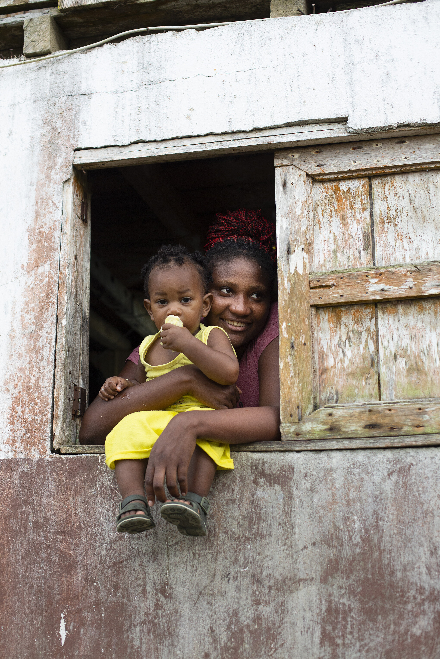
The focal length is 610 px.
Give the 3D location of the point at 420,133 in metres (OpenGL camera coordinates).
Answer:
(1.00, 0.97, -3.02)

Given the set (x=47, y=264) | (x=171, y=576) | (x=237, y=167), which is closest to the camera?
(x=171, y=576)

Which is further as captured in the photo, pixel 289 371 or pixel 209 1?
pixel 209 1

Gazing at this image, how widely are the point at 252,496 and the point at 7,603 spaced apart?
1.23 metres

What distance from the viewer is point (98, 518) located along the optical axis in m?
2.83

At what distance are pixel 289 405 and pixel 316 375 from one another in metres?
0.20

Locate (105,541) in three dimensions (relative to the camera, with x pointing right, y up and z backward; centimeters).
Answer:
(-53, -98, -280)

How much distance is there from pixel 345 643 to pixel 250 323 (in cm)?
162

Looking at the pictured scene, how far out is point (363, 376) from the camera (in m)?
2.87

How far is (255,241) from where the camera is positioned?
3611mm

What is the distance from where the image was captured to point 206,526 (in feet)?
8.93

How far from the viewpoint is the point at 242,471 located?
2.76 metres

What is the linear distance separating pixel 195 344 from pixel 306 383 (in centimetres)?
58

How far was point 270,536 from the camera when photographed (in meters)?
2.67

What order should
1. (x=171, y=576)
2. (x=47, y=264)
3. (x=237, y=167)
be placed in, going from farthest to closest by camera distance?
(x=237, y=167) > (x=47, y=264) > (x=171, y=576)

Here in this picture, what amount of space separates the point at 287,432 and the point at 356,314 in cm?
66

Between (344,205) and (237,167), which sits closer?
(344,205)

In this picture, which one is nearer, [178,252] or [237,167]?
[178,252]

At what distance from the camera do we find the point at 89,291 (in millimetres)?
3406

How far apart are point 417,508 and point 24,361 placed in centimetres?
200

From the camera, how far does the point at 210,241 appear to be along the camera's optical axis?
377 centimetres

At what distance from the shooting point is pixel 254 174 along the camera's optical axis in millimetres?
4652

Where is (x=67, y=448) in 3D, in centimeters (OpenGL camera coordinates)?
(-74, -58, -297)
